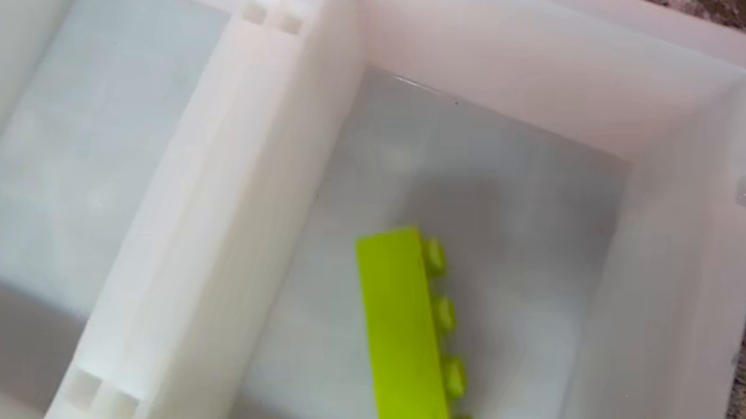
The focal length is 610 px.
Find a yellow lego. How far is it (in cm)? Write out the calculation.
Location: (415, 375)
Endpoints: (371, 365), (452, 355)
Size in the image = √((452 - 371)² + (365 - 355)²) = 82 px
True size ≈ 2.4 cm
Distance from the camera = focal length × true size / size in the image = 610 × 2.4 / 82 = 17.9 cm
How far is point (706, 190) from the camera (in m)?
0.141
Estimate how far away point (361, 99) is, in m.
0.218
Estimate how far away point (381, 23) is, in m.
0.184
